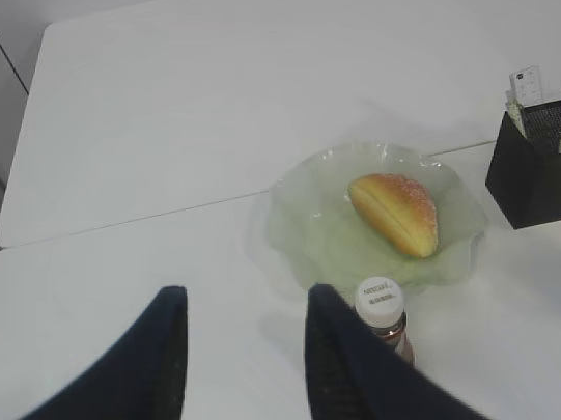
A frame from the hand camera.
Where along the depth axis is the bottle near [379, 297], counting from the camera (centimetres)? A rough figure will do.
34 centimetres.
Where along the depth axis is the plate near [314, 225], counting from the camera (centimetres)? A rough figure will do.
59 centimetres.
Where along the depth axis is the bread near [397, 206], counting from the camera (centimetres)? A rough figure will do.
53 centimetres.
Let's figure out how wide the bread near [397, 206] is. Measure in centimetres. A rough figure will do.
6 centimetres.
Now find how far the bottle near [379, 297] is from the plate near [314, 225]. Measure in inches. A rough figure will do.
10 inches.
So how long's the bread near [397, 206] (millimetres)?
102 millimetres.
